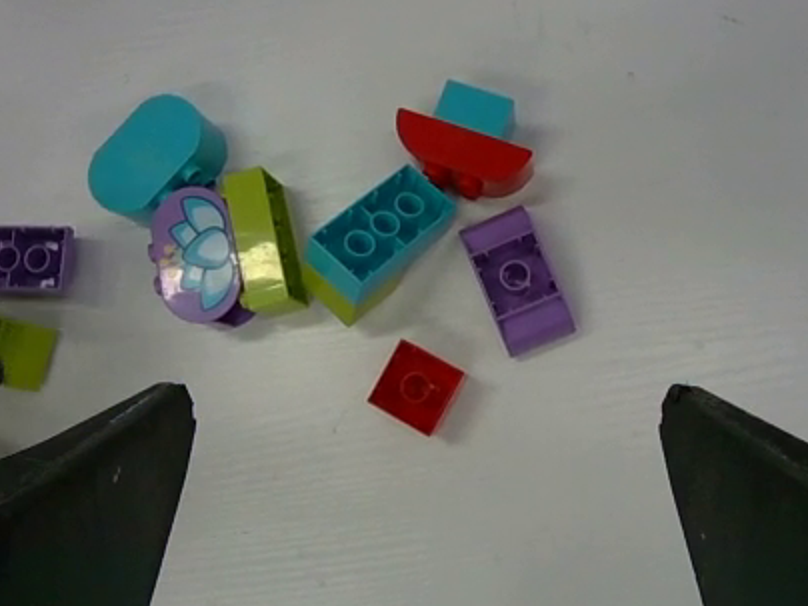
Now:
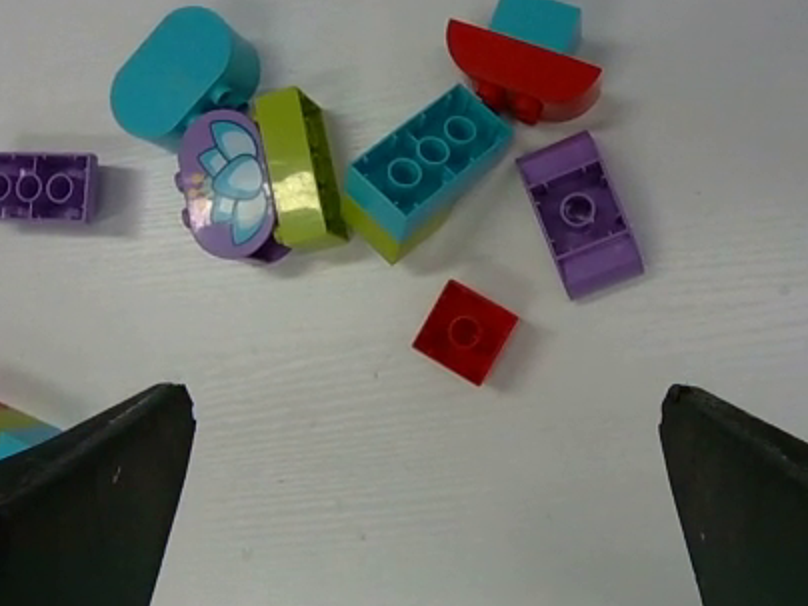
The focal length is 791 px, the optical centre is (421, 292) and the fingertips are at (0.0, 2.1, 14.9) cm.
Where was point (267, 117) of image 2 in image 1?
[233, 193]
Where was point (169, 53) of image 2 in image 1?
[143, 135]
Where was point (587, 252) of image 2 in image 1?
[524, 313]
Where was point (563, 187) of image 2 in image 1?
[501, 255]
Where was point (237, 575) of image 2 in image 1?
out of view
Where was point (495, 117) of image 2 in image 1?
[440, 193]
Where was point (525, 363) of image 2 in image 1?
[471, 415]
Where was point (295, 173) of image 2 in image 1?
[259, 243]
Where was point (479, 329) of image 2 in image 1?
[428, 384]
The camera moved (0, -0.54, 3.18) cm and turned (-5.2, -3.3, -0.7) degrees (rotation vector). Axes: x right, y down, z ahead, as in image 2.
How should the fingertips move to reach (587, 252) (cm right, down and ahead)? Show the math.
Match in image 1: (524, 313)
Lens distortion: small
Corrected for the turn = (524, 313) rotated by (5.2, 3.3, 0.7) degrees = (571, 243)
Shift in x = 571 - 587 = -16 px
Pixels from centre = 571 - 421 = 150 px
Depth = (focal length * move right - pixels from centre * move ahead) / shift = (791 * 0 - 150 * 3.18) / (-16) = (0 - 477) / (-16) = -477 / (-16) = 29.8 cm
Right of the camera = (x - centre x) * depth / focal length = (587 - 421) * 29.8 / 791 = 6.3 cm
Down from the camera = (y - centre y) * depth / focal length = (252 - 292) * 29.8 / 791 = -1.5 cm
From the fingertips = (right, down, depth) - fingertips = (6.3, -1.5, 29.8) - (0.0, 2.1, 14.9) = (6.3, -3.6, 14.9) cm
Is that point where the fingertips would close? no
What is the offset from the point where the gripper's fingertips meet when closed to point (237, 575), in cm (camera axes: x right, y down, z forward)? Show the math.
Match in image 1: out of view, so can't triangulate
Depth by eye: about 34.5 cm
Right of the camera = (x - centre x) * depth / focal length = (237 - 421) * 34.5 / 791 = -8.0 cm
Down from the camera = (y - centre y) * depth / focal length = (575 - 292) * 34.5 / 791 = 12.3 cm
From the fingertips = (right, down, depth) - fingertips = (-8.0, 12.3, 34.5) - (0.0, 2.1, 14.9) = (-8.0, 10.2, 19.6) cm
Is that point where the fingertips would close? no
